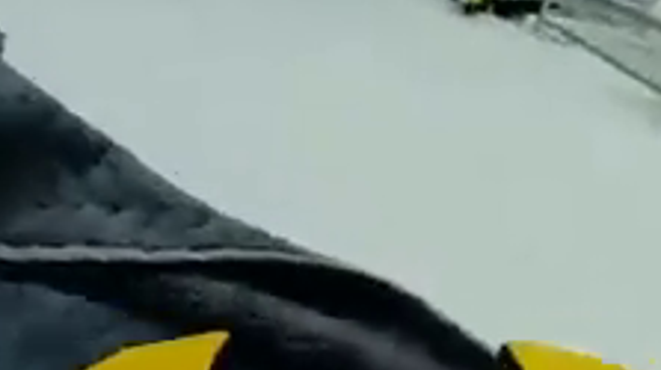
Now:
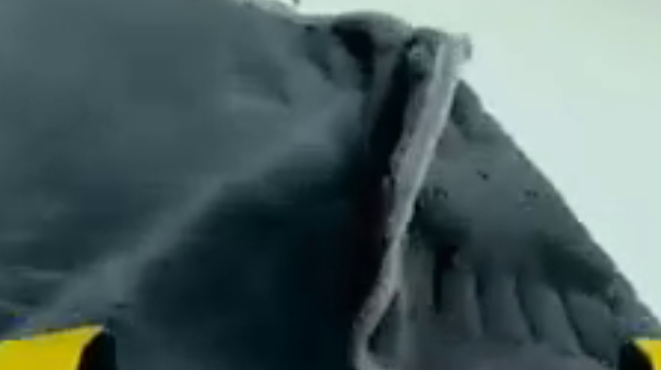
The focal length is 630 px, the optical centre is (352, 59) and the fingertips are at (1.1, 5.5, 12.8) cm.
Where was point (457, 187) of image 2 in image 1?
out of view
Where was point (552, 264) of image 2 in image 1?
[62, 145]
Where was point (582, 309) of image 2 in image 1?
[93, 176]
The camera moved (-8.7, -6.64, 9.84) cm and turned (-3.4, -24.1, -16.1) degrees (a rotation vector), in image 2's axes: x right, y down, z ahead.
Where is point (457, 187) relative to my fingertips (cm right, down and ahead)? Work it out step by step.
In image 1: out of view, so can't triangulate
Depth by eye ≈ 18.2 cm
Right of the camera = (x - centre x) * depth / focal length = (457 - 352) * 18.2 / 630 = 3.0 cm
Down from the camera = (y - centre y) * depth / focal length = (187 - 59) * 18.2 / 630 = 3.7 cm
From the fingertips = (right, down, depth) - fingertips = (3.0, 3.7, 18.2) - (1.1, 5.5, 12.8) = (1.9, -1.8, 5.4) cm
Between the fingers? no
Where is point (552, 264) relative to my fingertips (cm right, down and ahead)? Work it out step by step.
In image 1: (62, 145)
Lens distortion: too large to triangulate
Depth by eye ≈ 19.0 cm
Right of the camera ≈ 6.5 cm
Down from the camera ≈ 6.7 cm
From the fingertips = (right, down, depth) - fingertips = (6.5, 6.7, 19.0) - (1.1, 5.5, 12.8) = (5.4, 1.2, 6.2) cm
Between the fingers? no
